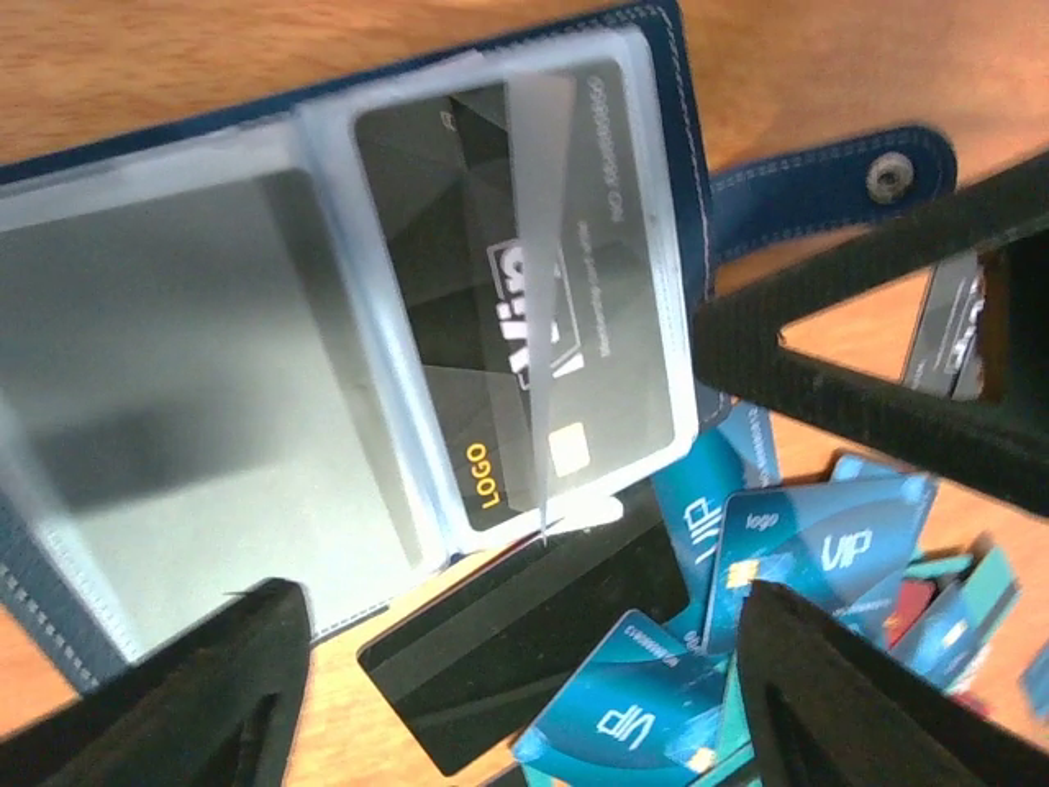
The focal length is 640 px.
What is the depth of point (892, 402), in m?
0.103
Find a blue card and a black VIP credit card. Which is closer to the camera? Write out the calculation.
Blue card: pixel (836, 541), depth ≈ 20.9 cm
Black VIP credit card: pixel (467, 671), depth ≈ 16.4 cm
Depths: 16.4 < 20.9
Closer: black VIP credit card
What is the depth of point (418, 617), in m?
0.154
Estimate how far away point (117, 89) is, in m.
0.100
